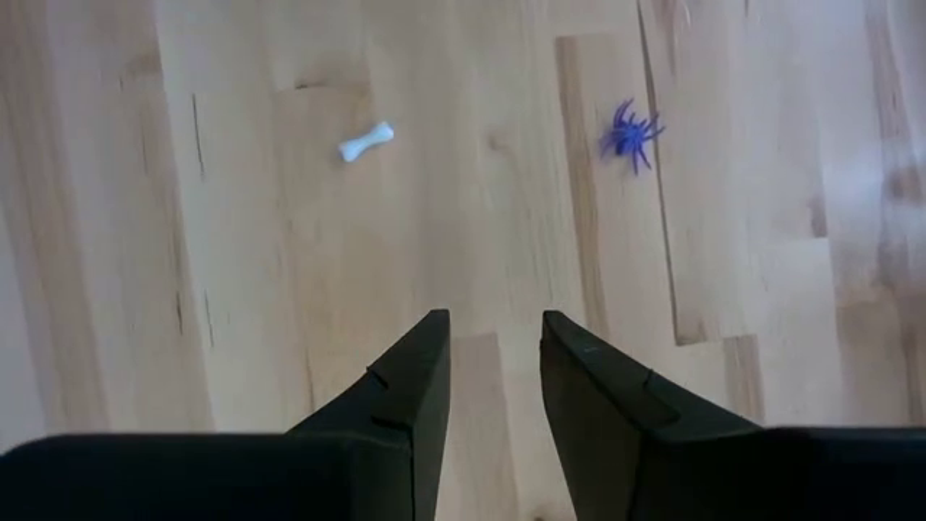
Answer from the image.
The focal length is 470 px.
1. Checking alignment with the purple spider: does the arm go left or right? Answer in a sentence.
From the hand's current position, the purple spider is to the right.
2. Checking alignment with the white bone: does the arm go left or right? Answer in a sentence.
From the hand's current position, the white bone is to the left.
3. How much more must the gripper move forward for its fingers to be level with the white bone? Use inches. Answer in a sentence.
The gripper's remaining advance to be level with the white bone is 4.8 inches.
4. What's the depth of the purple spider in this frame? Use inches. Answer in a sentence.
The distance from the camera to the purple spider comes out to 8.8 inches.
